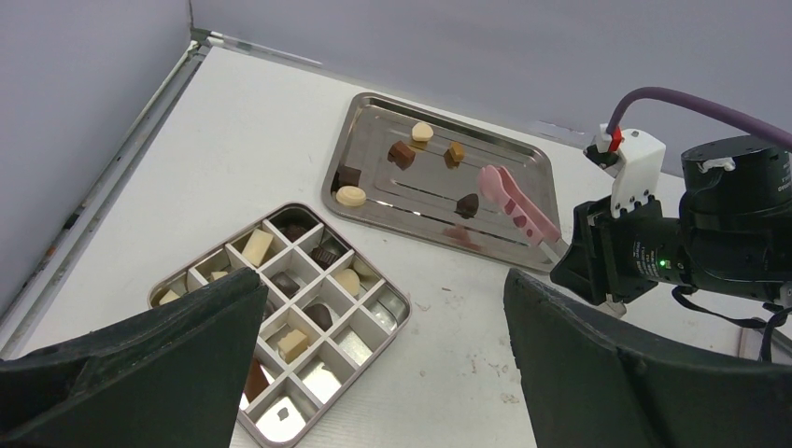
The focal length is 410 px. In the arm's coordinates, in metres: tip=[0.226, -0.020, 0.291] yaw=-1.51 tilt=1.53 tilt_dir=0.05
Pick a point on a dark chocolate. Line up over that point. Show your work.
Dark chocolate: at (318, 312)
Where the gripper would land: (304, 422)
Offset right in the image ≈ -0.003 m
Offset up in the image ≈ 0.097 m
Image right, in the arm's axes = (cos(yaw), sin(yaw)) = (cos(-1.51), sin(-1.51)) = (0.061, -0.998)
Image up, in the arm's axes = (-sin(yaw), cos(yaw)) = (0.998, 0.061)
Move = offset right × image right + offset up × image up = -0.003 × (0.061, -0.998) + 0.097 × (0.998, 0.061) = (0.097, 0.009) m
Target = tip + move = (0.226, -0.020) + (0.097, 0.009) = (0.323, -0.011) m
Distance to move = √(0.097² + 0.009²) = 0.097 m
Already lined up (within 0.02 m)? 0.097 ≥ 0.02, so no
